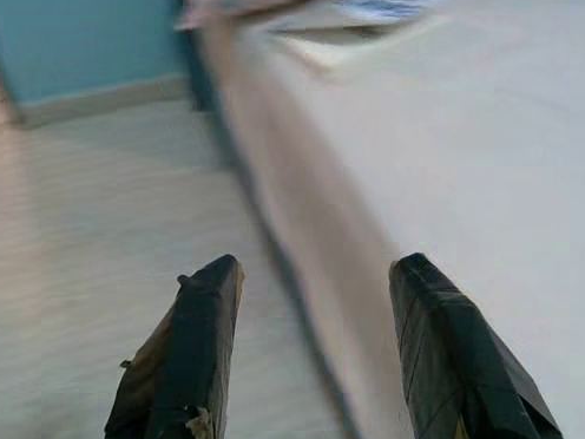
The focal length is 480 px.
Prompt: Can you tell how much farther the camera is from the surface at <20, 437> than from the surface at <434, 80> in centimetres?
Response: 20.6

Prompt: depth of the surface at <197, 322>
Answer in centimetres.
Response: 7.3

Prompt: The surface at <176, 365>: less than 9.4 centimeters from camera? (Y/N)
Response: Y

